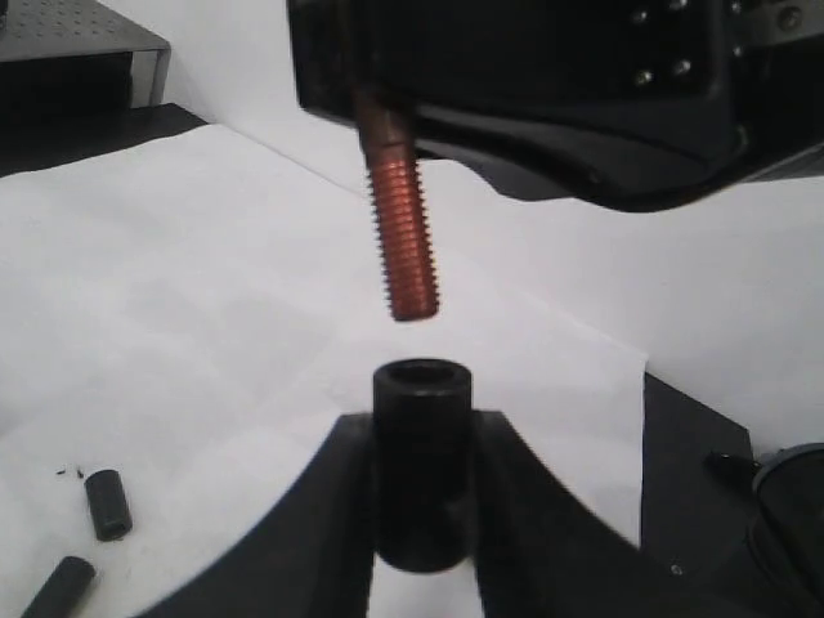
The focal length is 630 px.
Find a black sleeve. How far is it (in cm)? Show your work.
Position in the image: (422, 480)
Edges: (422, 359), (425, 573)
Size in the image = sqrt((425 - 422)^2 + (573 - 359)^2) = 214 px
Actual size: about 3.6 cm
Distance from the camera = focal length * actual size / size in the image = 630 * 3.6 / 214 = 10.6 cm
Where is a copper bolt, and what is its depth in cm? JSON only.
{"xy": [401, 233], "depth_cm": 10.3}
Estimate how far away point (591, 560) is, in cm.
7.1
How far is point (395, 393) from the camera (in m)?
0.104
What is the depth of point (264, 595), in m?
0.064
